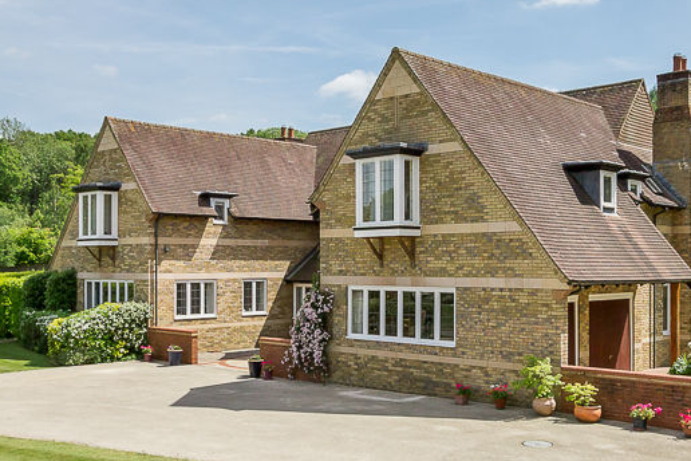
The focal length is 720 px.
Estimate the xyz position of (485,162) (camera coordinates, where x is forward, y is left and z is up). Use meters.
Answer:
(18.45, -3.64, 1.74)

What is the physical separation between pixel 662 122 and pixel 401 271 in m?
11.2

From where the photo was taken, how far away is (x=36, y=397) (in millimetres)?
19540

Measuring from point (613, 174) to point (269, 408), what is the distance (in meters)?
11.9

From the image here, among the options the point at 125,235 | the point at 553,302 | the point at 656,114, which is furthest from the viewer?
the point at 125,235

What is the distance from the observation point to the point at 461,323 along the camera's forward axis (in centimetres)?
1872

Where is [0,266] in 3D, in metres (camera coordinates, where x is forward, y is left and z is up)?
(55.78, 26.43, -2.75)

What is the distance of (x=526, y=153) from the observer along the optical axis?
20042 millimetres

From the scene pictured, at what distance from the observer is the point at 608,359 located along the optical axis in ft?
64.0

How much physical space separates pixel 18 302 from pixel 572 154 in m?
24.5

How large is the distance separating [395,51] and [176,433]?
1178 cm

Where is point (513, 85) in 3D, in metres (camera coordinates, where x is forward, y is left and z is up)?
(22.63, -5.35, 4.59)

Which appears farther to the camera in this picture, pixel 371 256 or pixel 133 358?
pixel 133 358

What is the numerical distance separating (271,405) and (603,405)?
807 centimetres

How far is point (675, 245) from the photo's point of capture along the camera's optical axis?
2318 cm

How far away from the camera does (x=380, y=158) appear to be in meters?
19.6

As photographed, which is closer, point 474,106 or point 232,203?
point 474,106

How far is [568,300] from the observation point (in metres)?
17.4

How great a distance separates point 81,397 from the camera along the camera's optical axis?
19457 mm

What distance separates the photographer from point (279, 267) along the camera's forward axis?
31.3 metres

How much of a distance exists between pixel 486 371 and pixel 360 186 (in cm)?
614

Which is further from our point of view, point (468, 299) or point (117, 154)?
point (117, 154)

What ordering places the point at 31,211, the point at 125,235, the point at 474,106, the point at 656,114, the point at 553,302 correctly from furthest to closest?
the point at 31,211, the point at 125,235, the point at 656,114, the point at 474,106, the point at 553,302
